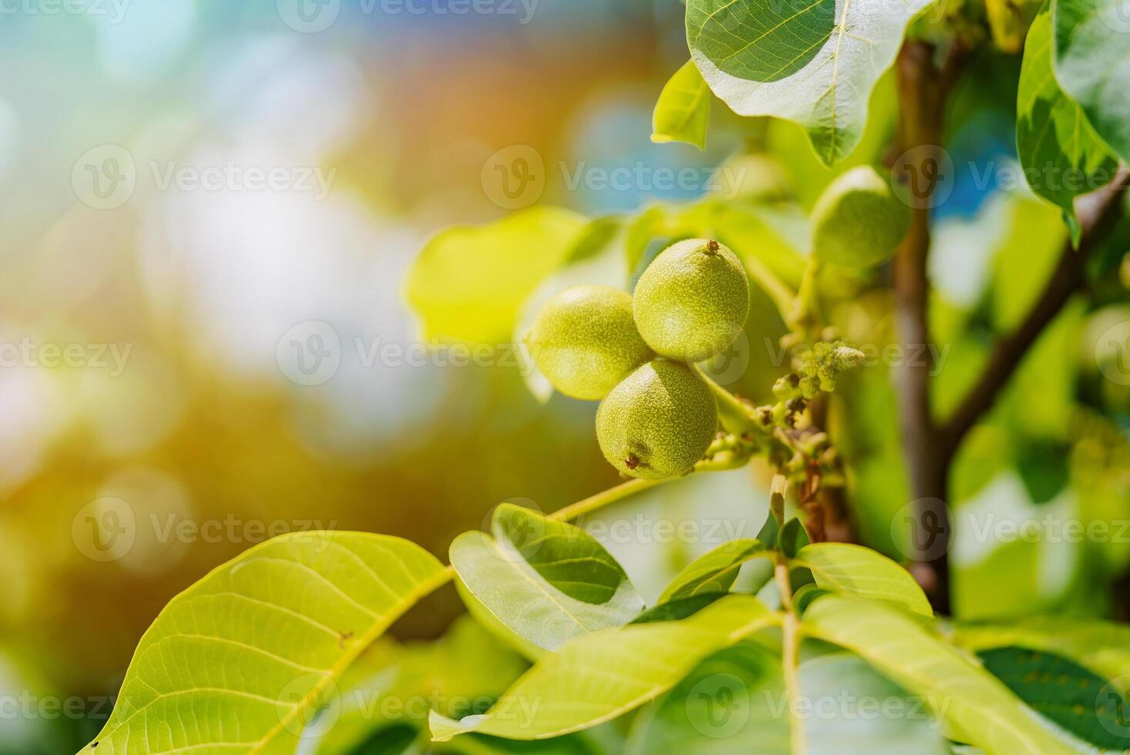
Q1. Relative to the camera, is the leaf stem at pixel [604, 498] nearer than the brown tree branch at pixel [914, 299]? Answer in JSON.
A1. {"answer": true}

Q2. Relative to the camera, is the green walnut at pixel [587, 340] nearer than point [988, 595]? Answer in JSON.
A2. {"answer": true}

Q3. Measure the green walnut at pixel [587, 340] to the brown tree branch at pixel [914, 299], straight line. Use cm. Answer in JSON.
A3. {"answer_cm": 19.3}

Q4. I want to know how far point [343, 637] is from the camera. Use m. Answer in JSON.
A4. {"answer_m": 0.381}

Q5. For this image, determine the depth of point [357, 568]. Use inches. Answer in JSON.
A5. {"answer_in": 15.2}

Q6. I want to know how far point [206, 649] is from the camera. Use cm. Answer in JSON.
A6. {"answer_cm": 36.2}

